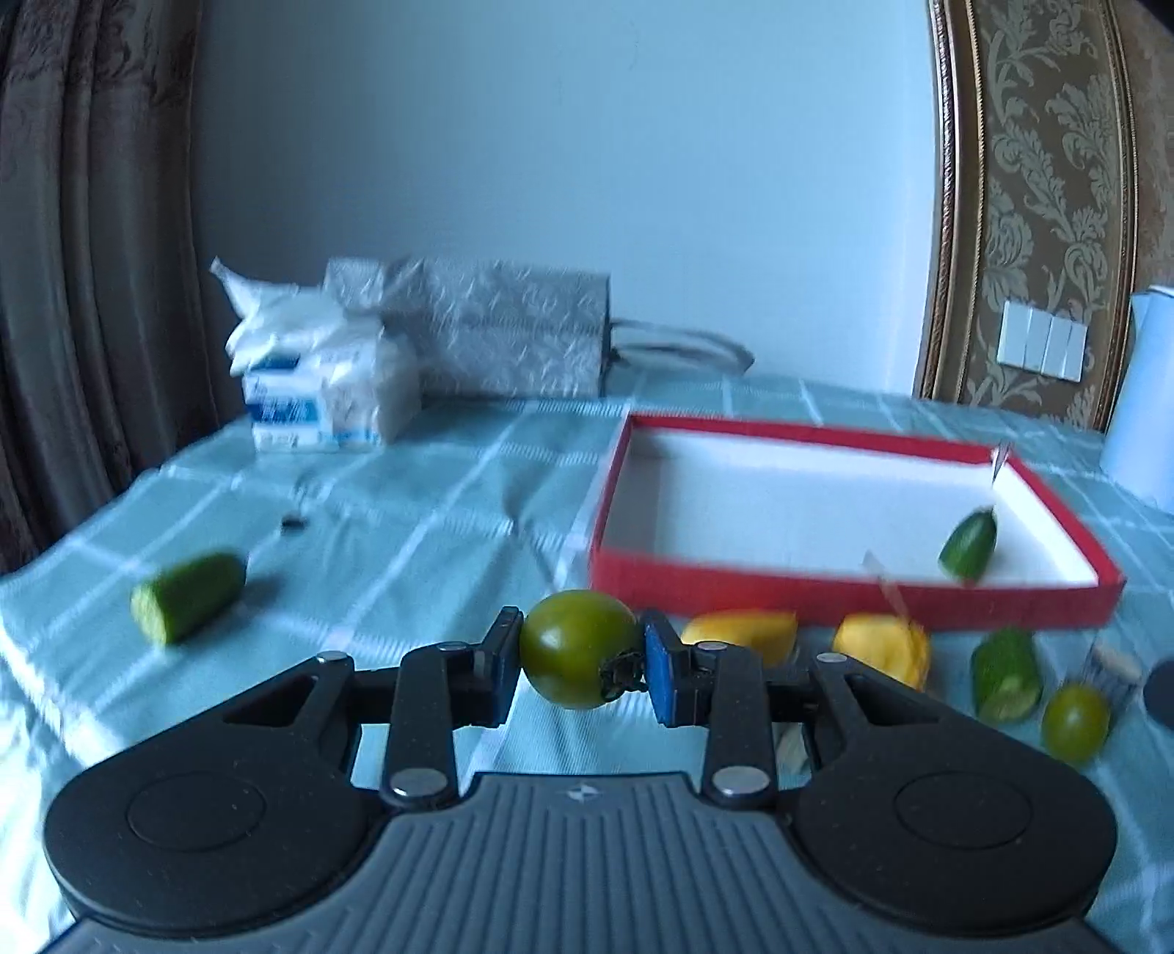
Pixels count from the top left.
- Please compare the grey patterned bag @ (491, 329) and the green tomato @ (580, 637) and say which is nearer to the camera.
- The green tomato
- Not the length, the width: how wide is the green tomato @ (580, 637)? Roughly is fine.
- ~3 centimeters
